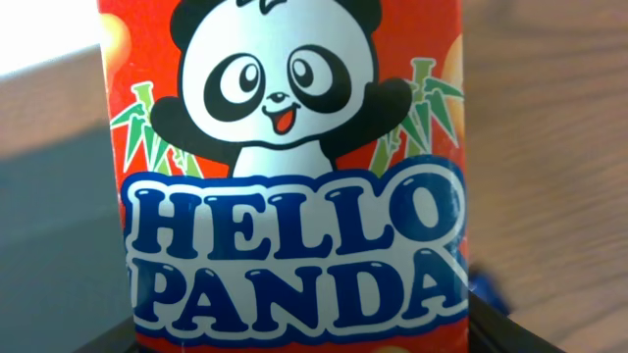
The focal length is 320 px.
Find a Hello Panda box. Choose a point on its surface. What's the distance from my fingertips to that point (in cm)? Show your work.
Where the fingertips would meet: at (310, 292), depth ~ 9.5 cm
Hello Panda box: at (287, 123), depth ~ 5.7 cm
Ahead = object depth - fingertip depth = 5.7 - 9.5 = -3.8 cm
Right of the fingertips ~ -0.4 cm
Down from the fingertips ~ -4.4 cm
Distance = sqrt(ahead**2 + right**2 + down**2) = sqrt((-3.8)**2 + (-0.4)**2 + (-4.4)**2) = 5.8 cm
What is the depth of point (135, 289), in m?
0.058
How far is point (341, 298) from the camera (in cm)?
5.7
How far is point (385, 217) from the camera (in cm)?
5.7
